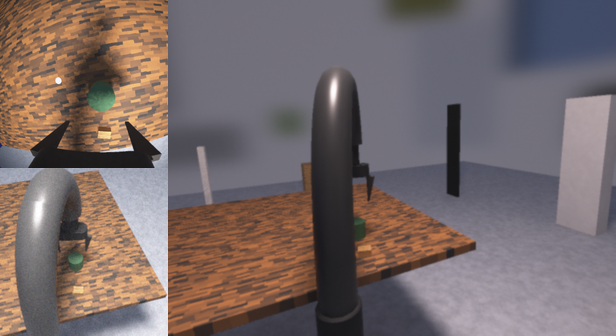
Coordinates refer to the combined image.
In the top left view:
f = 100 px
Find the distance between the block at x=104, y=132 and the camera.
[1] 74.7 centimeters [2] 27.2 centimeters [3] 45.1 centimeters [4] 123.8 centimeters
[2]

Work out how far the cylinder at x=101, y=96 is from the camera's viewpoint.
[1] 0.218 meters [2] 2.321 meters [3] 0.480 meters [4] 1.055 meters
[1]

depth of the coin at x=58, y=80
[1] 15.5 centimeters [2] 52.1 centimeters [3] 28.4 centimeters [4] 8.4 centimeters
[3]

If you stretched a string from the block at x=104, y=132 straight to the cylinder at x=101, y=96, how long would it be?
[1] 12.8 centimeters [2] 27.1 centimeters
[1]

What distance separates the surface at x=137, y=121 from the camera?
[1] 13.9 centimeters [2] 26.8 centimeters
[2]

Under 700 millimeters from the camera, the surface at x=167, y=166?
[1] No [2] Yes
[1]

